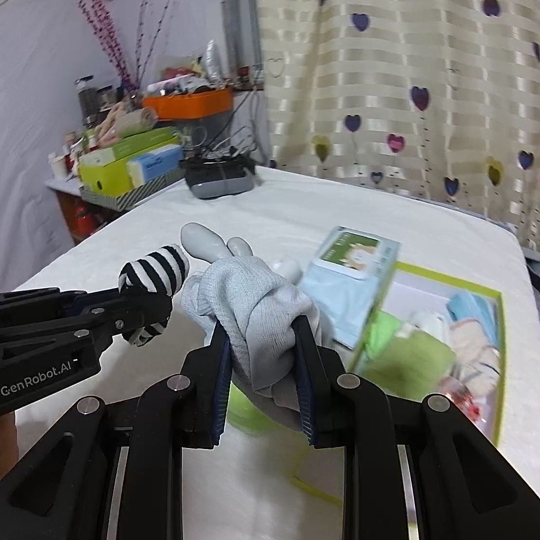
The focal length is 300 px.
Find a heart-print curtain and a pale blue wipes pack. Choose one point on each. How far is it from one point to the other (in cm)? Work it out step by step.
Heart-print curtain: at (456, 69), depth: about 46.8 cm
Pale blue wipes pack: at (351, 279), depth: about 28.2 cm
Difference across the image: about 55.2 cm
Depth difference = 46.8 - 28.2 = 18.6 cm
Total distance = sqrt(difference across the image^2 + depth difference^2) = sqrt(55.2^2 + 18.6^2) = 58.2 cm
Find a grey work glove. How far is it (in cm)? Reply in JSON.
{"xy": [256, 308], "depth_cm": 10.8}
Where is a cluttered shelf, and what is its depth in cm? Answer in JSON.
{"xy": [130, 167], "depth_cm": 68.1}
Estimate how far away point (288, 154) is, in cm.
76.8
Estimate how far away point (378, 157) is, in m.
0.710
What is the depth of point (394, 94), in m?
0.622
